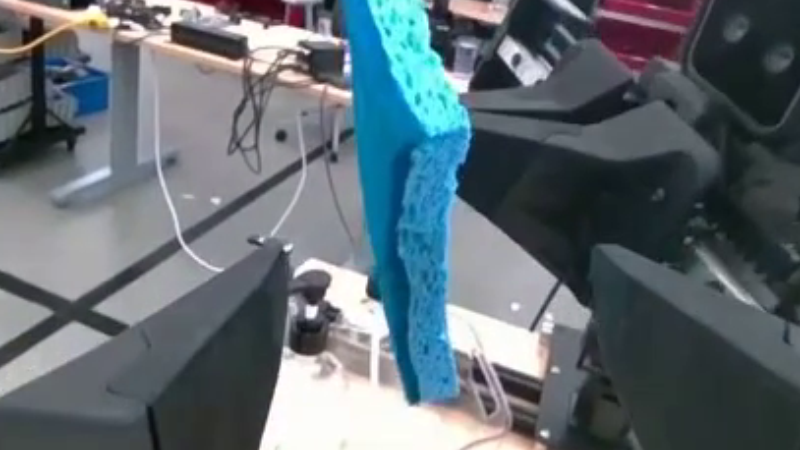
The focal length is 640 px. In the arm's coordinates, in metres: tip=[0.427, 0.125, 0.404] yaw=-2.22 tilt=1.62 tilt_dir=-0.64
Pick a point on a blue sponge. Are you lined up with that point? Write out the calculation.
Blue sponge: at (409, 112)
Going straight down, the gripper lands at: (445, 280)
Gap right in the picture: about -0.011 m
Gap up in the picture: about 0.000 m
Picture right, in the arm's axes = (cos(yaw), sin(yaw)) = (cos(-2.22), sin(-2.22)) = (-0.605, -0.797)
Picture up, in the arm's axes = (-sin(yaw), cos(yaw)) = (0.797, -0.605)
Move = gap right * picture right + gap up * picture up = -0.011 * (-0.605, -0.797) + 0.000 * (0.797, -0.605) = (0.007, 0.009) m
Goal = tip + move = (0.427, 0.125) + (0.007, 0.009) = (0.434, 0.134) m
Length of the move = sqrt(0.007^2 + 0.009^2) = 0.011 m
Lined up (within 0.02 m)? 0.011 < 0.02, so yes
